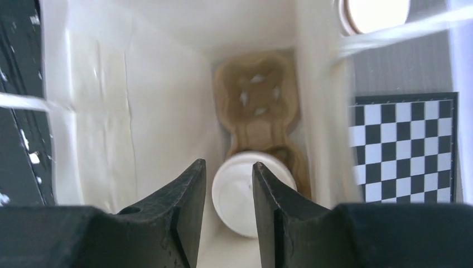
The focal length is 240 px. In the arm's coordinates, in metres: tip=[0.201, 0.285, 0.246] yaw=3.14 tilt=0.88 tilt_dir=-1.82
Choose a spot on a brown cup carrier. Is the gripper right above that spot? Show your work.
Brown cup carrier: at (255, 85)
Where the gripper would land: (189, 145)
Offset right in the picture ≈ 0.068 m
Offset up in the picture ≈ 0.076 m
Picture right, in the arm's axes = (cos(yaw), sin(yaw)) = (cos(3.14), sin(3.14)) = (-1.000, 0.002)
Picture up, in the arm's axes = (-sin(yaw), cos(yaw)) = (-0.002, -1.000)
Move = offset right × picture right + offset up × picture up = 0.068 × (-1.000, 0.002) + 0.076 × (-0.002, -1.000) = (-0.068, -0.076) m
New position = tip + move = (0.201, 0.285) + (-0.068, -0.076) = (0.133, 0.209) m
Distance to move = √((-0.068)² + (-0.076)²) = 0.102 m
Lined up (within 0.02 m)? 0.102 ≥ 0.02, so no
